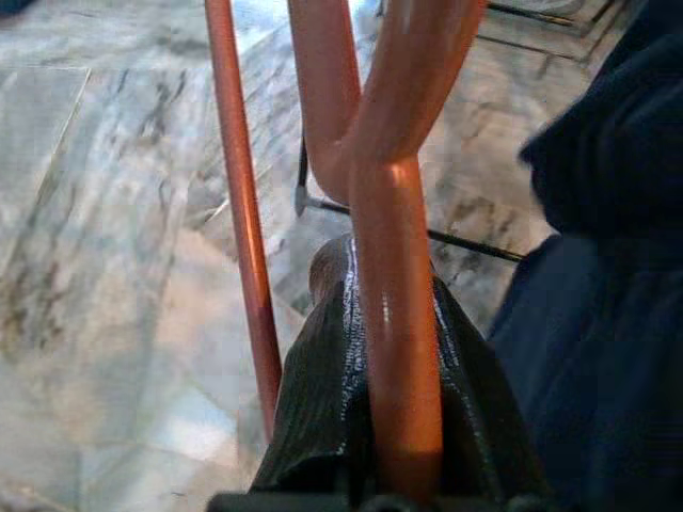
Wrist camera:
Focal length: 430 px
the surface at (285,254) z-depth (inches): 32.9
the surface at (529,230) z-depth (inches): 34.3
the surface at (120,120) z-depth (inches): 38.1
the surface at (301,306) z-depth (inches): 31.1
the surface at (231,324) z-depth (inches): 30.4
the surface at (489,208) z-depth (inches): 35.2
